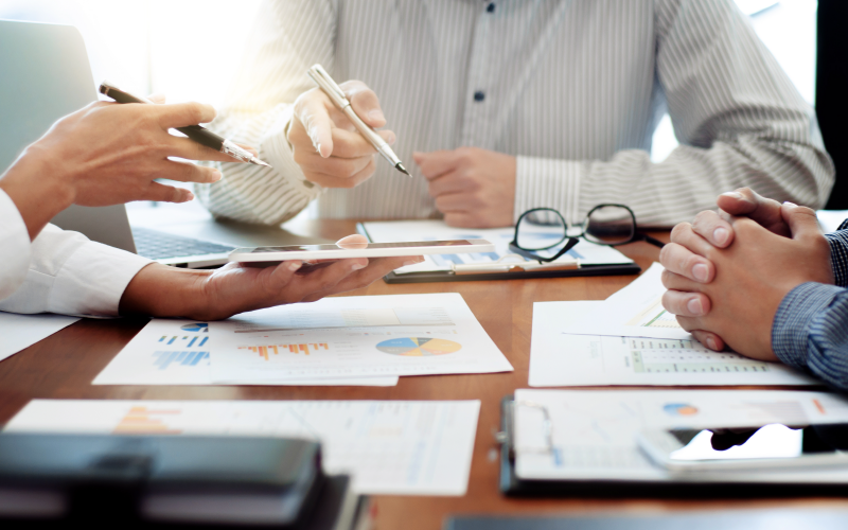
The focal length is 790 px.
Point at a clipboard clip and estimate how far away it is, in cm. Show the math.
Location: (514, 265)
Opposite edges: (451, 268), (579, 263)
Apparent size = √((579 - 451)² + (268 - 263)²) = 128 px
Actual size ≈ 11.6 cm
Distance from the camera = focal length × actual size / apparent size = 790 × 11.6 / 128 = 71.6 cm
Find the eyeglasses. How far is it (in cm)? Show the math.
Location: (590, 230)
Opposite edges: (512, 239), (664, 243)
Apparent size = √((664 - 512)² + (243 - 239)²) = 152 px
Actual size ≈ 16.3 cm
Distance from the camera = focal length × actual size / apparent size = 790 × 16.3 / 152 = 84.7 cm
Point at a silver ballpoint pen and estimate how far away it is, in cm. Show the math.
Location: (352, 116)
Opposite edges: (312, 67), (410, 176)
Apparent size = √((410 - 312)² + (176 - 67)²) = 147 px
Actual size ≈ 13.9 cm
Distance from the camera = focal length × actual size / apparent size = 790 × 13.9 / 147 = 74.7 cm
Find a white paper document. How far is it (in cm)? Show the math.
Location: (336, 425)
Opposite edges: (18, 412), (473, 447)
Apparent size = √((473 - 18)² + (447 - 412)²) = 456 px
Actual size ≈ 25.1 cm
Distance from the camera = focal length × actual size / apparent size = 790 × 25.1 / 456 = 43.5 cm
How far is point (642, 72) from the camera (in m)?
1.05
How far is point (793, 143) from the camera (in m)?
0.91
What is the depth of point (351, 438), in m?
0.42
